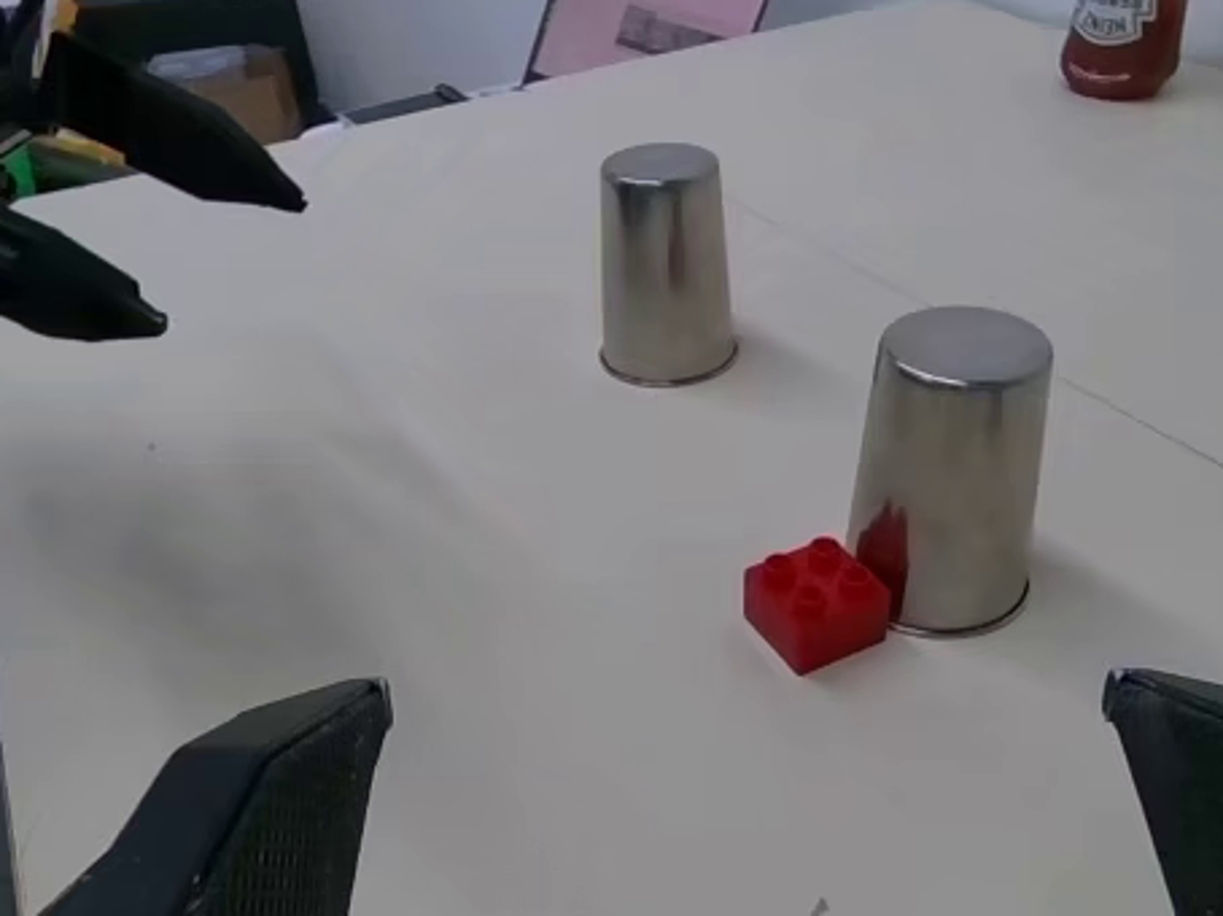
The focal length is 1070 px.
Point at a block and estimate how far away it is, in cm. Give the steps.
Position in the image: (814, 602)
Edges: (758, 629), (874, 579)
Size in the image = sqrt((874 - 758)^2 + (629 - 579)^2) = 126 px
Real size: about 3.6 cm
Distance = focal length * real size / size in the image = 1070 * 3.6 / 126 = 30.6 cm
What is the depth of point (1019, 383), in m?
0.263
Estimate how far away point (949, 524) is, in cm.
28.7
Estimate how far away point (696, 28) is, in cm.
110.7
